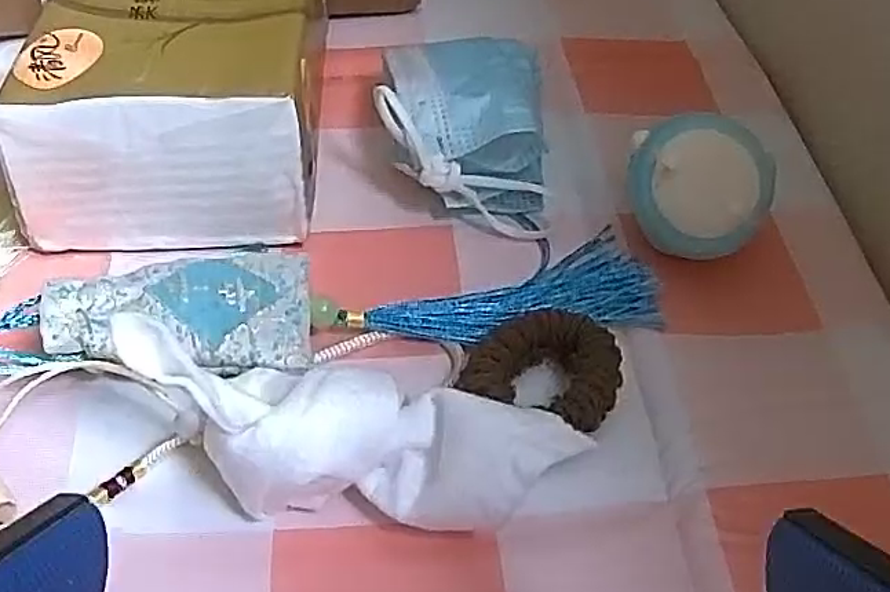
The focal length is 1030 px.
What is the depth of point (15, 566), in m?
0.105
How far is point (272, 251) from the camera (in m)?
0.302
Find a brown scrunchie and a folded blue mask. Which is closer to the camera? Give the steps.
Brown scrunchie: at (546, 369), depth ≈ 29.0 cm
Folded blue mask: at (475, 109), depth ≈ 32.9 cm
Depths: 29.0 < 32.9
Answer: brown scrunchie
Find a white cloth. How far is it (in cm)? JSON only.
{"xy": [393, 432], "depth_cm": 24.5}
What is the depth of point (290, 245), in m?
0.330
